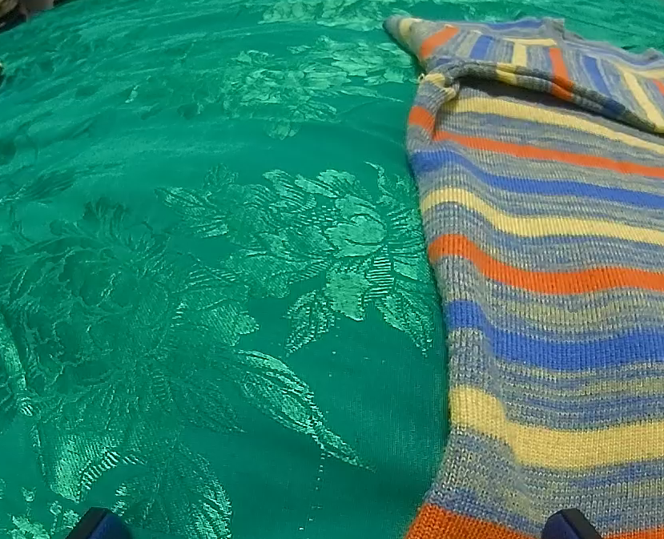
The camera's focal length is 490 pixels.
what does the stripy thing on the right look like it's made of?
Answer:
it looks like a soft knitted fabric.
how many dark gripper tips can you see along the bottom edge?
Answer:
two of them
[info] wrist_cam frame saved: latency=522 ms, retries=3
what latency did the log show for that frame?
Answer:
the log shows a latency of 522 ms.
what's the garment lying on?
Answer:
a shiny green floral cloth
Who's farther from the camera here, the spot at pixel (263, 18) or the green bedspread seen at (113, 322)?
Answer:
The spot at pixel (263, 18)
